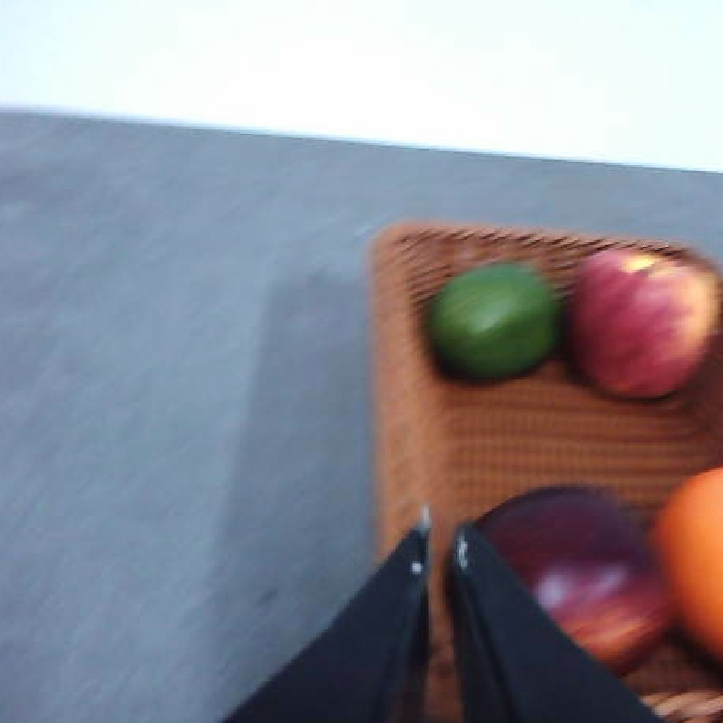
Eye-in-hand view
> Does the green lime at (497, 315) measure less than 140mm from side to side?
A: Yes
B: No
A
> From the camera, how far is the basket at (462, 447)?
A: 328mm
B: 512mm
A
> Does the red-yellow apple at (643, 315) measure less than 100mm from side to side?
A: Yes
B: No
A
